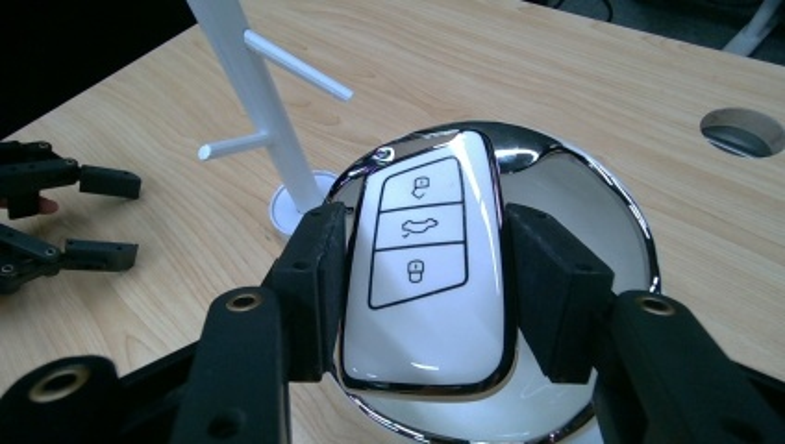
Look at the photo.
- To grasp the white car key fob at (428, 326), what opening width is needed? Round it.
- 4 centimetres
